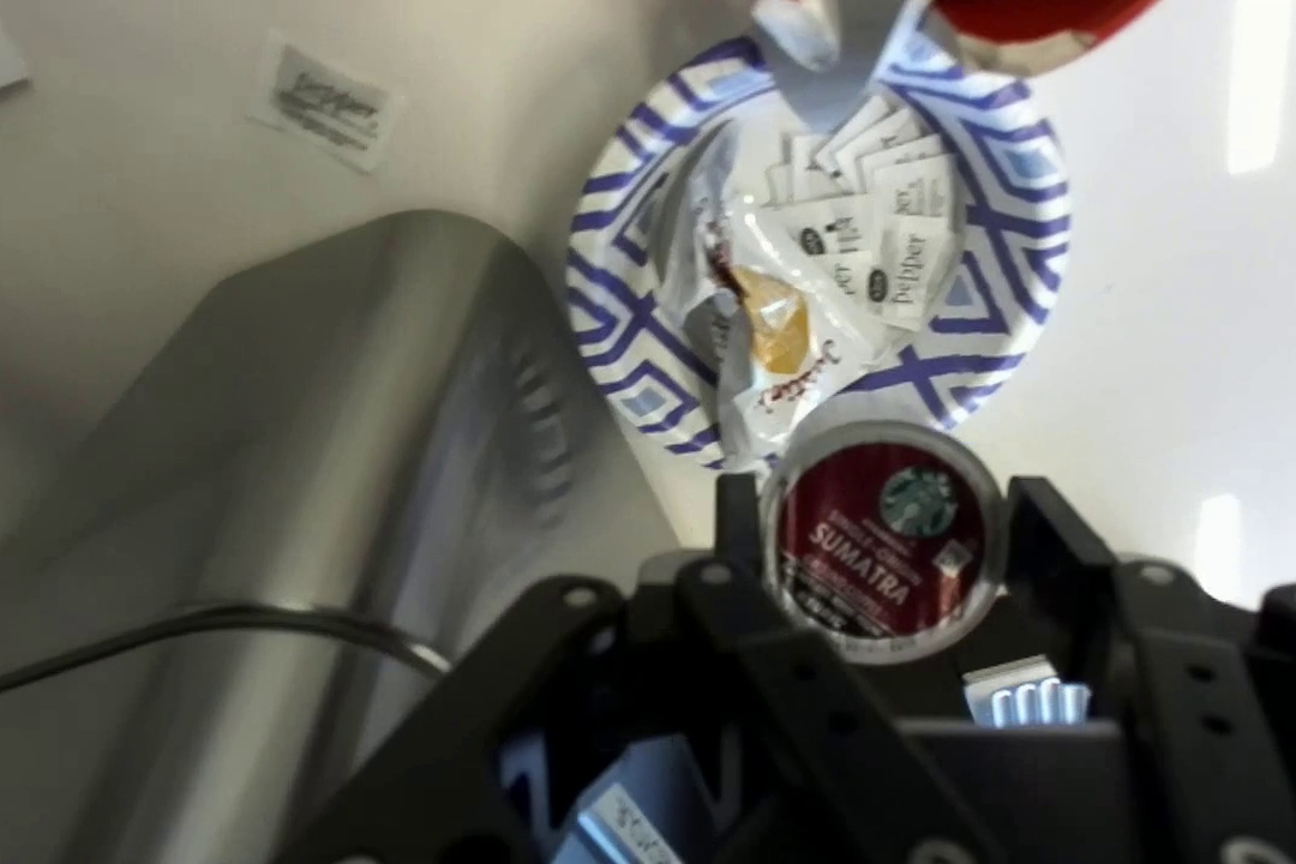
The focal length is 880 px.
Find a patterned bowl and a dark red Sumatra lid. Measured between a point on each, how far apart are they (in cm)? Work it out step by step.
Patterned bowl: at (1025, 252), depth ≈ 26.5 cm
Dark red Sumatra lid: at (885, 539), depth ≈ 15.7 cm
Gap in the image plane ≈ 9.7 cm
Depth gap = 26.5 - 15.7 = 10.8 cm
Straight-line distance = √(gap in the image plane² + depth gap²) = √(9.7² + 10.8²) = 14.5 cm
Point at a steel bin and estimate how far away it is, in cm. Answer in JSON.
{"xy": [268, 479], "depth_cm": 17.9}
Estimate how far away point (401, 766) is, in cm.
8.7
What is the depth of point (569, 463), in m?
0.293
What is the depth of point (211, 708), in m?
0.136
